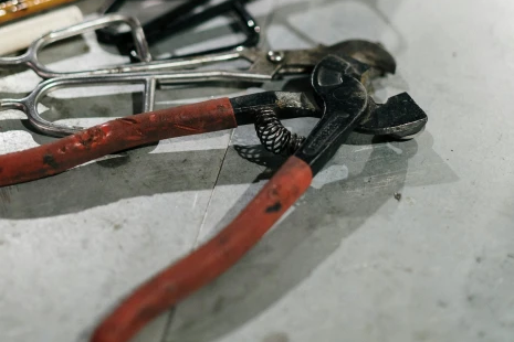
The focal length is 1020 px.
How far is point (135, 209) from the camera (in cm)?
45.4
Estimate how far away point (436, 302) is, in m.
0.422
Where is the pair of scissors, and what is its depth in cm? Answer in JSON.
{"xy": [157, 67], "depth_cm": 50.7}
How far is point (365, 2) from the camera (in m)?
0.602
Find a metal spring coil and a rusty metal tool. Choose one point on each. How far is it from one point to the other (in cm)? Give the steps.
Metal spring coil: at (275, 134), depth ~ 45.6 cm
Rusty metal tool: at (265, 206), depth ~ 41.8 cm
Gap across the image ~ 2.7 cm
Depth gap = 45.6 - 41.8 = 3.8 cm
Distance = sqrt(gap across the image**2 + depth gap**2) = sqrt(2.7**2 + 3.8**2) = 4.7 cm
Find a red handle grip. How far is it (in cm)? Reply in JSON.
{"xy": [107, 140], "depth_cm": 45.1}
